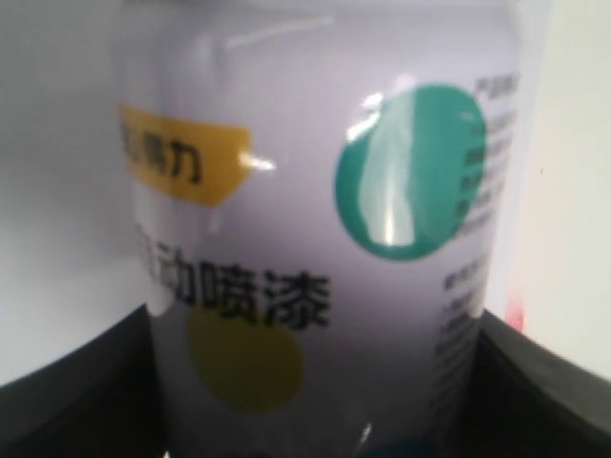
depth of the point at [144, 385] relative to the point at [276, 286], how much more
about 0.8 inches
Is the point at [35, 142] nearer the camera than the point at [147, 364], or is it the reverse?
the point at [147, 364]
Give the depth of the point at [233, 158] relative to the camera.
about 2.4 inches
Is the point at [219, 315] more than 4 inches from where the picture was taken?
no
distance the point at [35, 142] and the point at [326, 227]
about 4.6 inches
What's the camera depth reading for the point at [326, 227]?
about 2.5 inches
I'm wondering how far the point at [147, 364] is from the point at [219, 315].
about 1.1 inches
